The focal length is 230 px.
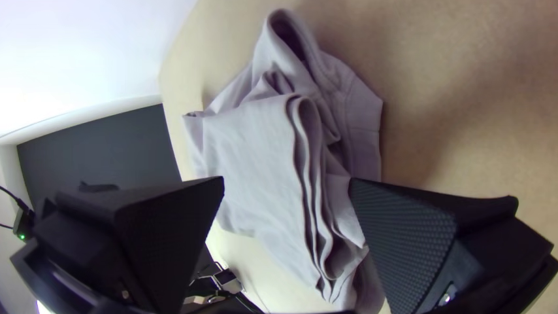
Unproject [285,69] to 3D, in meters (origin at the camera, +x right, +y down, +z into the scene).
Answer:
(0.004, -0.048, 0.118)

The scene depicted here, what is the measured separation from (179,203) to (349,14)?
0.432ft

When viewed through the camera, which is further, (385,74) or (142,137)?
(142,137)

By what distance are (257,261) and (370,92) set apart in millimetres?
369

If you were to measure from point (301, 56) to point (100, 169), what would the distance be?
179.1 centimetres

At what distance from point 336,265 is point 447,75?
127mm

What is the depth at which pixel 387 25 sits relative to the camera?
0.311ft

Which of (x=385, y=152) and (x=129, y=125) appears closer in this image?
(x=385, y=152)

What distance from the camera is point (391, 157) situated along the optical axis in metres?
0.123

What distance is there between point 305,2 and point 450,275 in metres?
0.169

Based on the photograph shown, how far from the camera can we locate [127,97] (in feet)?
2.717

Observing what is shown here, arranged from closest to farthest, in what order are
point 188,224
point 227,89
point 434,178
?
point 188,224 < point 434,178 < point 227,89

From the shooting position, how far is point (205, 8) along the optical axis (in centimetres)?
24.8

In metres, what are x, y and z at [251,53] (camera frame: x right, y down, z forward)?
(-0.027, -0.097, 0.197)

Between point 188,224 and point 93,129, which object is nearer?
point 188,224

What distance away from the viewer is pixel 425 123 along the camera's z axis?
9.9cm

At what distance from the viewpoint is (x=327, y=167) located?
0.121m

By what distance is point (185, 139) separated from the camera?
509 millimetres

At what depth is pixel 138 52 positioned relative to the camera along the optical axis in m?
0.418

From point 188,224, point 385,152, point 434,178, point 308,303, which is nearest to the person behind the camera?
point 188,224

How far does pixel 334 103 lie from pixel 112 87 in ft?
2.697

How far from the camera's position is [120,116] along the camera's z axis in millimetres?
1330

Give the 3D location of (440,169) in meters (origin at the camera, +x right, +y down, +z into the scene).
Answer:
(0.087, 0.010, 0.099)
